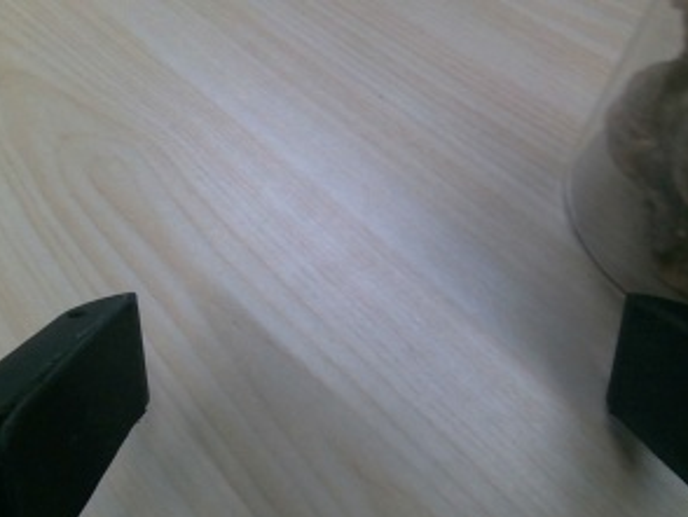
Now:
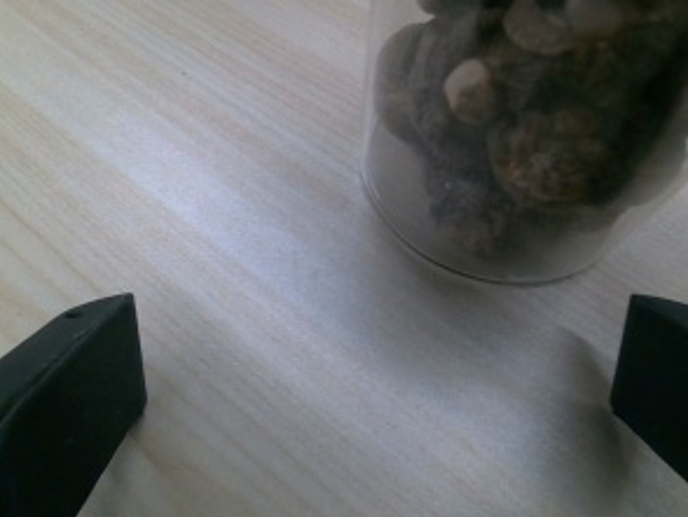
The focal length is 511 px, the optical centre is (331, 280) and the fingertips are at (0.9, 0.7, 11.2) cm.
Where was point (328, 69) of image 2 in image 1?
[527, 97]
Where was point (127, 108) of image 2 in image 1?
[327, 129]
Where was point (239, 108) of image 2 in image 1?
[438, 135]
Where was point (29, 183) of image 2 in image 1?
[238, 197]
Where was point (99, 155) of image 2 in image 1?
[303, 174]
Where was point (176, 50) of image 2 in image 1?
[373, 73]
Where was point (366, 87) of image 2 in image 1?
[589, 126]
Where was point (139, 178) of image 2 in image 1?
[341, 199]
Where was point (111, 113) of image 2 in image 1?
[312, 133]
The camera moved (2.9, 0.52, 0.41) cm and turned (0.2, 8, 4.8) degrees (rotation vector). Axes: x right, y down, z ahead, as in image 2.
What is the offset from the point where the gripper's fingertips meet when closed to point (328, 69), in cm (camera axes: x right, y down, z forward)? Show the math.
Same point in image 1: (527, 97)
Lens distortion: small
Corrected for the turn = (527, 97) rotated by (-0.2, -8, -4.8) degrees = (434, 94)
Shift in x = 434 - 328 = 106 px
Pixels from centre = 434 - 331 = 103 px
Depth = (focal length * move right - pixels from centre * move ahead) / shift = (511 * 2.9 - 103 * 0.41) / 106 = (1481.9 - 42.23) / 106 = 1439.67 / 106 = 13.6 cm
Right of the camera = (x - centre x) * depth / focal length = (328 - 331) * 13.6 / 511 = -0.1 cm
Down from the camera = (y - centre y) * depth / focal length = (69 - 280) * 13.6 / 511 = -5.6 cm
From the fingertips = (right, down, depth) - fingertips = (-0.1, -5.6, 13.6) - (0.9, 0.7, 11.2) = (-1.0, -6.3, 2.4) cm
Between the fingers? no
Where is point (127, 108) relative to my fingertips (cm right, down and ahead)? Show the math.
Same point in image 1: (327, 129)
Lens distortion: small
Corrected for the turn = (327, 129) rotated by (-0.2, -8, -4.8) degrees = (242, 133)
Shift in x = 242 - 127 = 115 px
Pixels from centre = 242 - 331 = -89 px
Depth = (focal length * move right - pixels from centre * move ahead) / shift = (511 * 2.9 - (-89) * 0.41) / 115 = (1481.9 - (-36.49)) / 115 = 1518.39 / 115 = 13.2 cm
Right of the camera = (x - centre x) * depth / focal length = (127 - 331) * 13.2 / 511 = -5.3 cm
Down from the camera = (y - centre y) * depth / focal length = (108 - 280) * 13.2 / 511 = -4.4 cm
From the fingertips = (right, down, depth) - fingertips = (-5.3, -4.4, 13.2) - (0.9, 0.7, 11.2) = (-6.2, -5.1, 2.0) cm
Between the fingers? no
